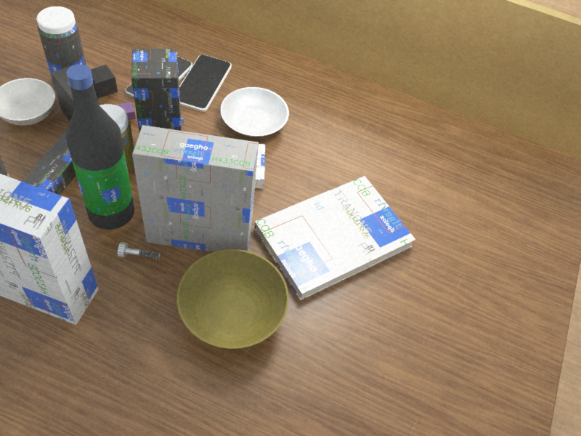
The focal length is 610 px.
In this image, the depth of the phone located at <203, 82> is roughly 48 in.
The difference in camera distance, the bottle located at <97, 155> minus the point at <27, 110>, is -11 in.
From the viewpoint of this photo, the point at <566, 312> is 39 in away.
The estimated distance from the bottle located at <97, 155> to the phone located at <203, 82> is 16 in.
